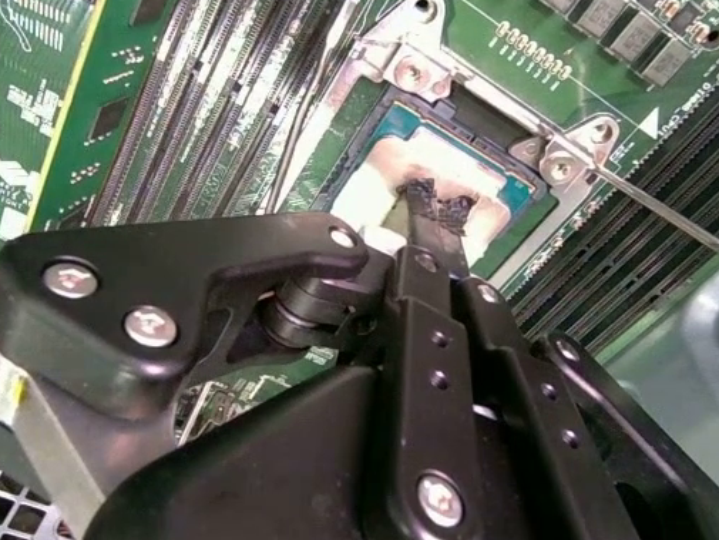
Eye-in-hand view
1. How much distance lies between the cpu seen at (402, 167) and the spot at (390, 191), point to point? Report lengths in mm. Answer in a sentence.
It comes to 8 mm.
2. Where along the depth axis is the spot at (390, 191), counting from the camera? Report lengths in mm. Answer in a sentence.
The camera is 151 mm from the spot at (390, 191).
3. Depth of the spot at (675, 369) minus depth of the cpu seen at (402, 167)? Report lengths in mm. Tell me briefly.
by 24 mm
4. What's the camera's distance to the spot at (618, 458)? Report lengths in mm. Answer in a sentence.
That's 101 mm.
